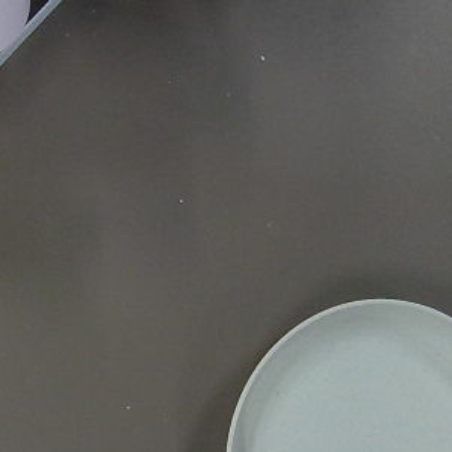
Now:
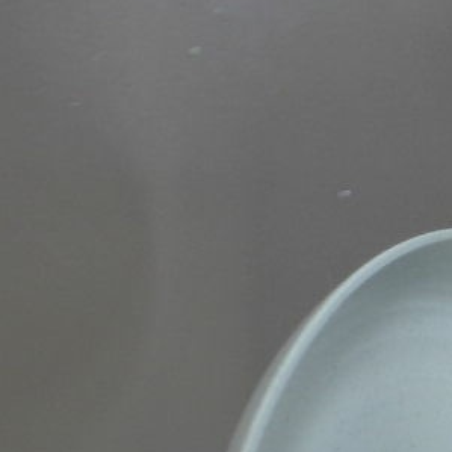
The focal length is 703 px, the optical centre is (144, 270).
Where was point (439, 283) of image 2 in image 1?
out of view
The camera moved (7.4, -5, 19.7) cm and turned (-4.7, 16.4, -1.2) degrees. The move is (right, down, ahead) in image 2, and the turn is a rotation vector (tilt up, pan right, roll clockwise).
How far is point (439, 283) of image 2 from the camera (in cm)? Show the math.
Match in image 1: out of view, so can't triangulate
Depth ≈ 21.8 cm
